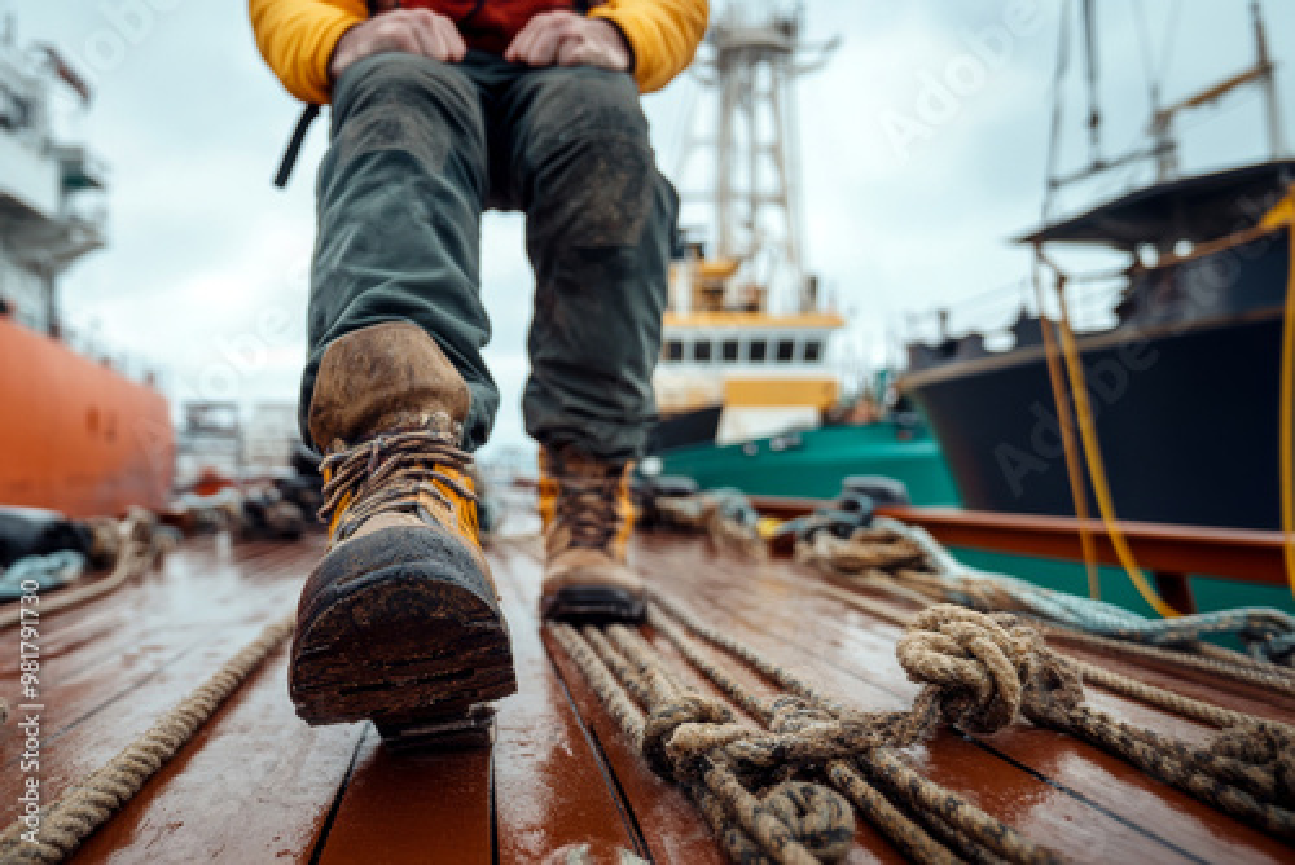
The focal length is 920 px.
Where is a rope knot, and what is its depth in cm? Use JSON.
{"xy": [972, 664], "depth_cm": 61.5}
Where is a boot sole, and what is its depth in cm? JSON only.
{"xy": [400, 635], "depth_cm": 55.1}
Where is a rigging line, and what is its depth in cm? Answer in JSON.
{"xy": [1096, 457], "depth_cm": 342.8}
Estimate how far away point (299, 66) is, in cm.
93.7
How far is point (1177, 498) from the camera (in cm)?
322.2
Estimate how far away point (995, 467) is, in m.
4.02
